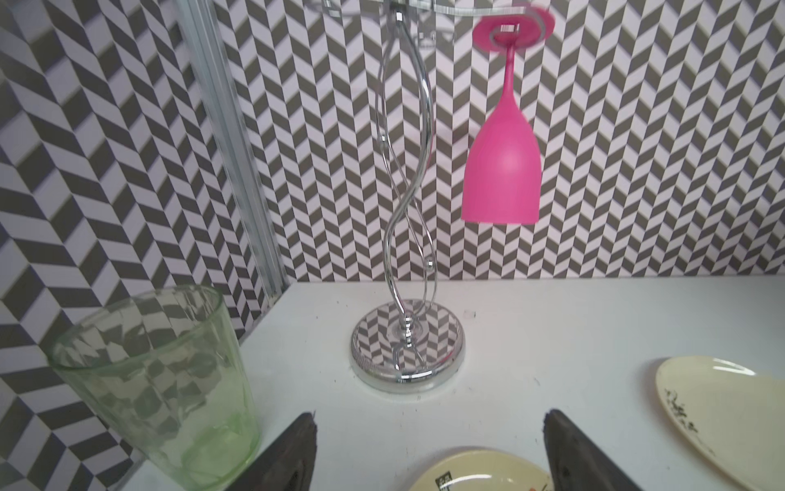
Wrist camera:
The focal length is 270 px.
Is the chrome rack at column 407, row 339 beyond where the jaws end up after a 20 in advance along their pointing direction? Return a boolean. False
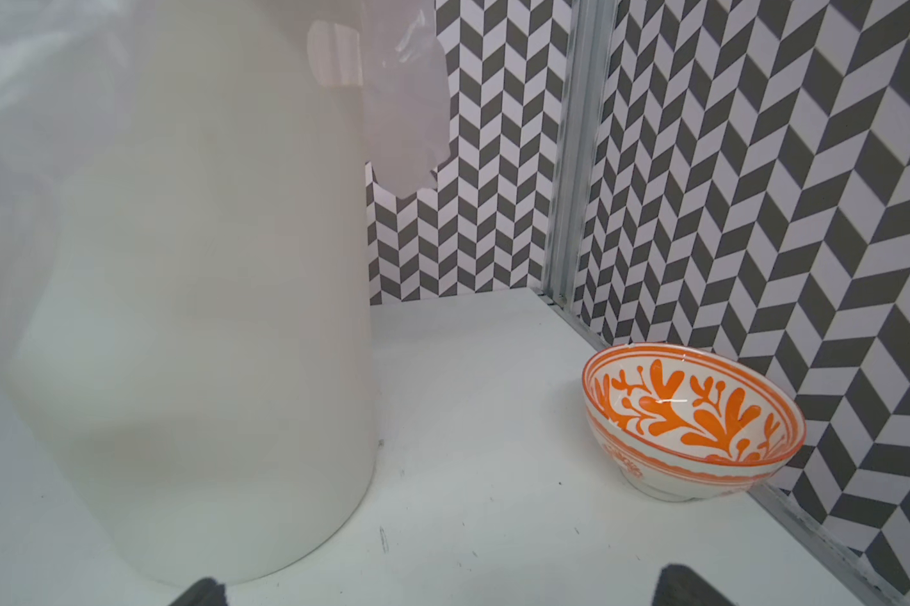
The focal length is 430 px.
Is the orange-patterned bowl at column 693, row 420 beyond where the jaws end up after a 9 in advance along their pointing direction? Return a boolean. False
